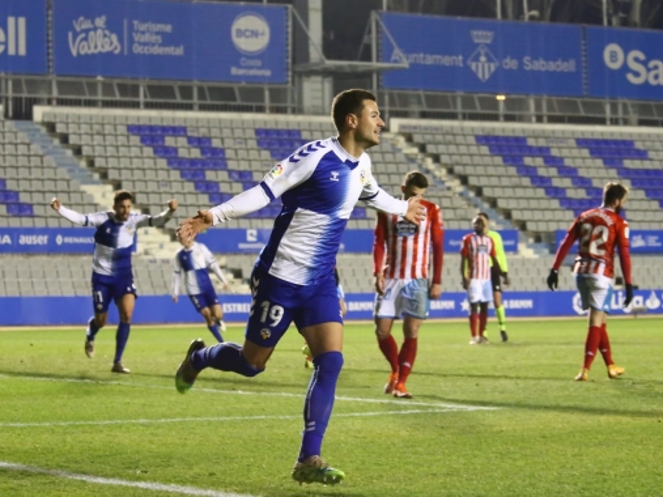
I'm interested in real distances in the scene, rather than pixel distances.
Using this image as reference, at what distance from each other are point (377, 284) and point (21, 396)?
140 inches

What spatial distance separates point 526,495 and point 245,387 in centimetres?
764

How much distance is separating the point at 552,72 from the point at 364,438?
4033cm

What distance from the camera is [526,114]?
49566mm

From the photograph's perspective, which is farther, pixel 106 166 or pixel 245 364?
pixel 106 166

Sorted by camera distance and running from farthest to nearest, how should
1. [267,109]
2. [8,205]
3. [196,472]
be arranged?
[267,109] → [8,205] → [196,472]

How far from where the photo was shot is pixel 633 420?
10.8 metres

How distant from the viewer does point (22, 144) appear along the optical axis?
41.1 meters

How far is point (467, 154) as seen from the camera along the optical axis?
47.1 metres

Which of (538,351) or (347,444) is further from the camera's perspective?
(538,351)

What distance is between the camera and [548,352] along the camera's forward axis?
2102cm

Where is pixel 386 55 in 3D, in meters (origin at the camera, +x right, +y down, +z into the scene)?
(1.79, -6.29, 45.94)

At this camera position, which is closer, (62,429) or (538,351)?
(62,429)

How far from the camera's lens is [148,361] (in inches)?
764

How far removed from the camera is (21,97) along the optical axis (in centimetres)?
4322

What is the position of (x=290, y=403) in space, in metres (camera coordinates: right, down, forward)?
(-0.37, 1.40, 12.74)

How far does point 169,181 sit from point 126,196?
24582 millimetres

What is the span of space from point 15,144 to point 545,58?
735 inches

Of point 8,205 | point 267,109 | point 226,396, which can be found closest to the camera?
point 226,396

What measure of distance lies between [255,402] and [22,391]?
2682mm

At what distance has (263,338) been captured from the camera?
8.17 m

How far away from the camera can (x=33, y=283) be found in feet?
118

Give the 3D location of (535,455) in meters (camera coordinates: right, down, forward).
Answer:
(1.27, 1.29, 8.73)
